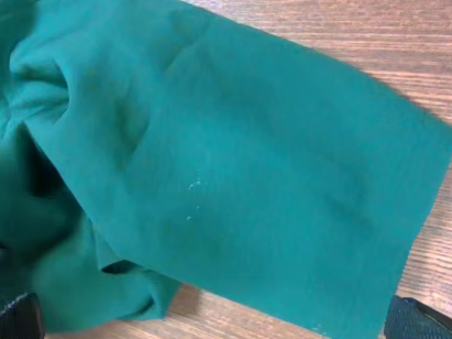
Left or right: where is the green cloth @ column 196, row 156 relative to the jaws? -> left
What's the along-axis gap between the gripper tips and the green cloth in mm? Just the number. -> 170
